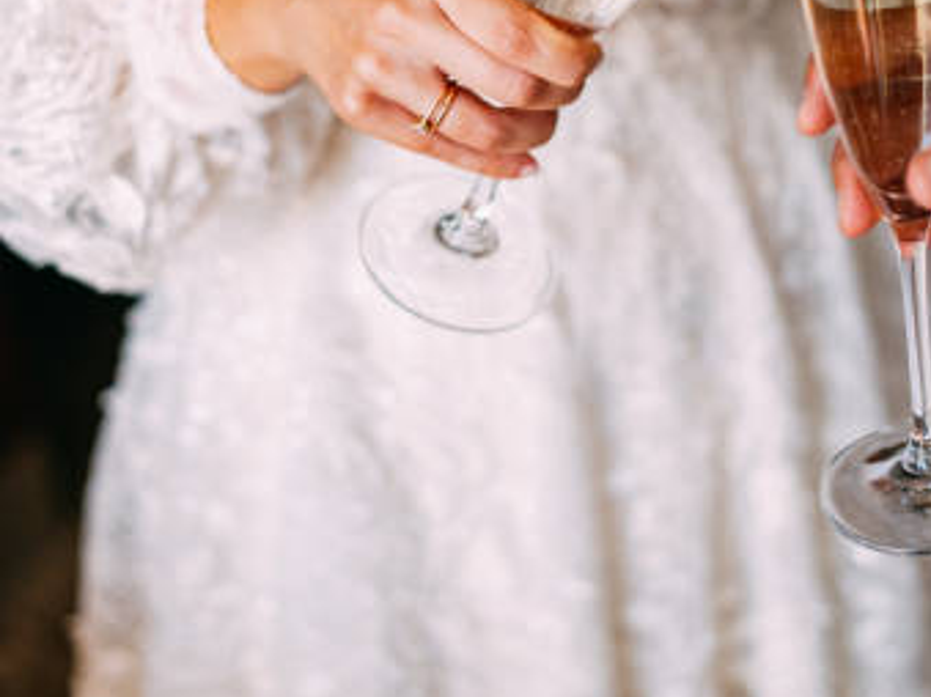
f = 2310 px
A straight line from the glass stem at (921,369) to the champagne flute at (896,83) would be 4 inches long.
The camera sees the glass stem at (921,369) at a depth of 26 inches.
The cuff of sleeve at (188,48) lies at a distance from the spot at (778,467) of about 12 inches.
Comparing the champagne flute at (896,83) with the cuff of sleeve at (188,48), the object at greater depth is the cuff of sleeve.
Depth-wise, of the spot at (465,135) and the spot at (778,467), the nearer is the spot at (465,135).
